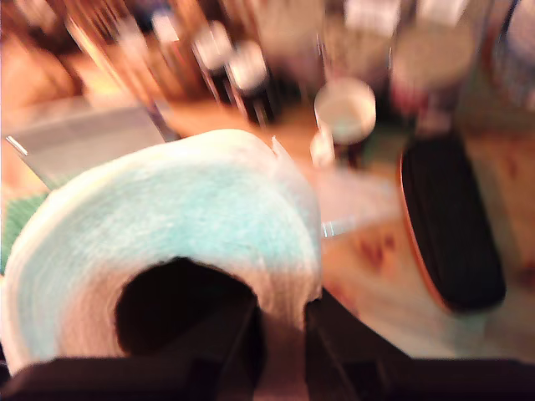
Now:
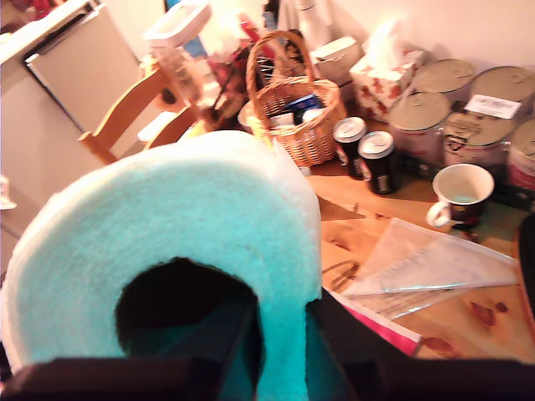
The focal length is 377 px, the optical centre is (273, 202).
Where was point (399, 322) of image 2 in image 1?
hidden
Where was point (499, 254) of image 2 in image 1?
[384, 183]
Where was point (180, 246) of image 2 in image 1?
moved
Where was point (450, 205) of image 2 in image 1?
[332, 134]
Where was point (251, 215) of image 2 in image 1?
moved
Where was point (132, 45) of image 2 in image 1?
out of view
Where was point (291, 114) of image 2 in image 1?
[136, 26]
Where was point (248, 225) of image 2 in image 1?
moved
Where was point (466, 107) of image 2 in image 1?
[344, 12]
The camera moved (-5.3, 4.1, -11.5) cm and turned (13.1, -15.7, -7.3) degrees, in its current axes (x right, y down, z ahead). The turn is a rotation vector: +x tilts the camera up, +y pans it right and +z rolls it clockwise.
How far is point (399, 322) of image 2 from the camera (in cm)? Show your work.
In image 1: hidden, so can't triangulate
Estimated depth ≈ 57.4 cm
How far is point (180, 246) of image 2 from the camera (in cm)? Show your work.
In image 1: it moved, so can't triangulate
Estimated depth ≈ 9.5 cm
